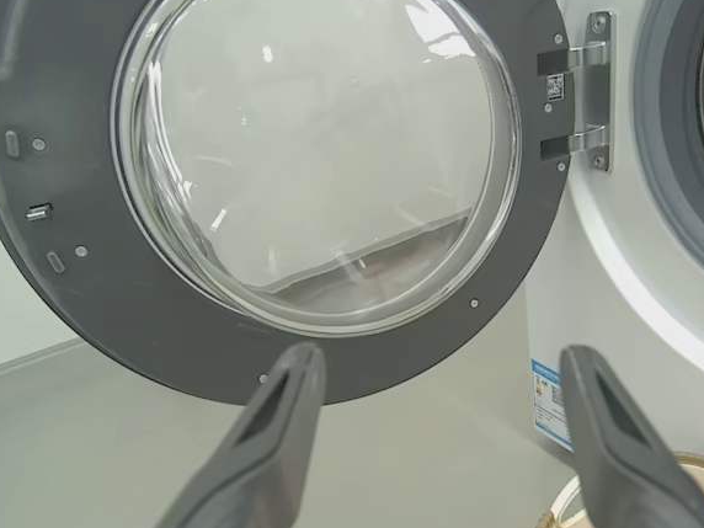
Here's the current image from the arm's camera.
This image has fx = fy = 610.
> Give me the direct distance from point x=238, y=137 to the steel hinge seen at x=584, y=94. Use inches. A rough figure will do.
13 inches
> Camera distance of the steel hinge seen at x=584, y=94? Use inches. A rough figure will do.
22 inches
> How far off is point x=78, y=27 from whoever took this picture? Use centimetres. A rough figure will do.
42 centimetres
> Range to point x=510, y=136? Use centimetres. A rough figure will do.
51 centimetres
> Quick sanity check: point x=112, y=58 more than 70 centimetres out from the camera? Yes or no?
no
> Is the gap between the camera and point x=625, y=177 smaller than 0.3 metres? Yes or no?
no
